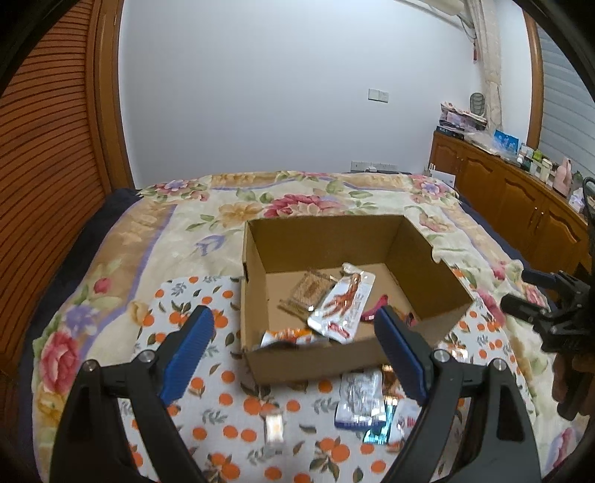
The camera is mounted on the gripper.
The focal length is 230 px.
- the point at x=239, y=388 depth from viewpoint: 27 centimeters.
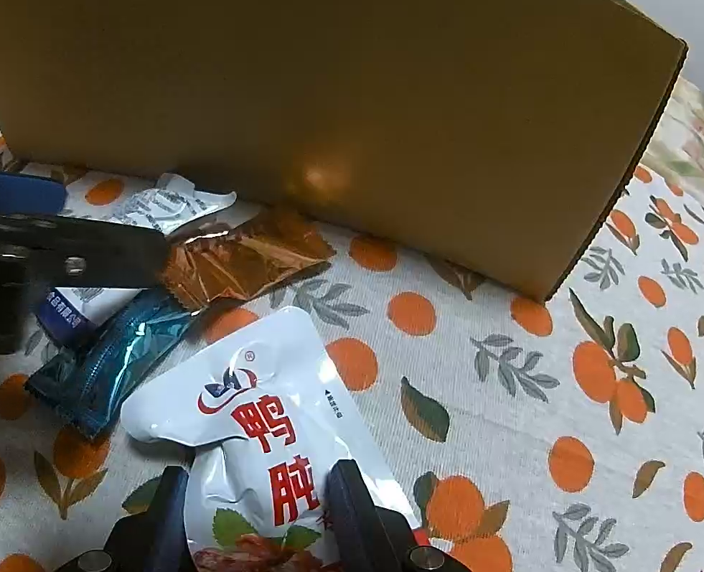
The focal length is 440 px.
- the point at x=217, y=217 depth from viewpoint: 19 centimeters.
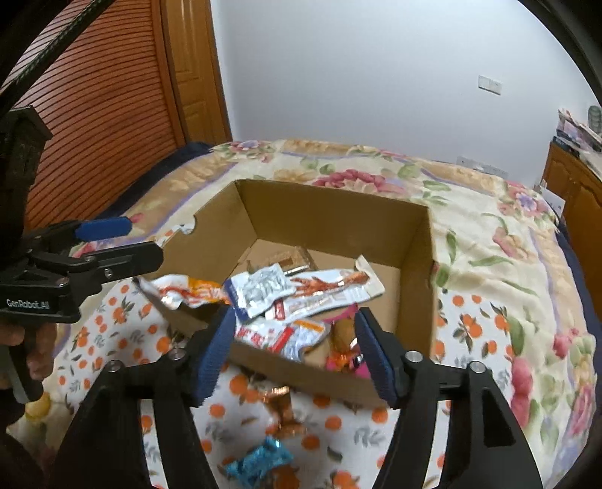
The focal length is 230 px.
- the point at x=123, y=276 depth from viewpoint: 10 centimeters.
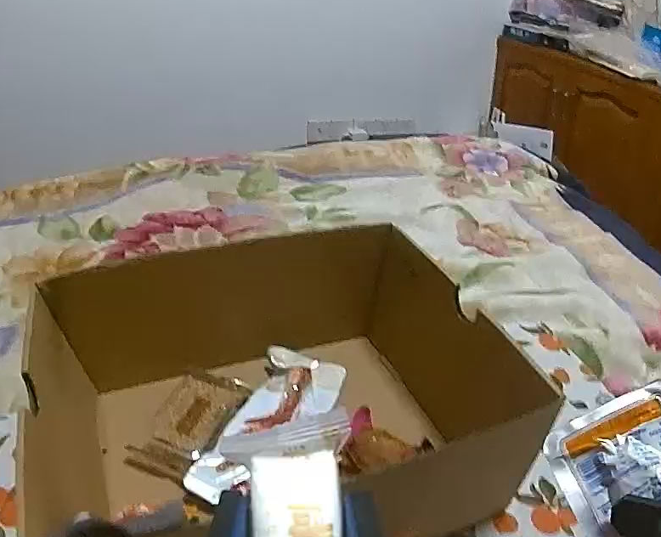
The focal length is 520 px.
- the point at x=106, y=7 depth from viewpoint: 138 centimeters.
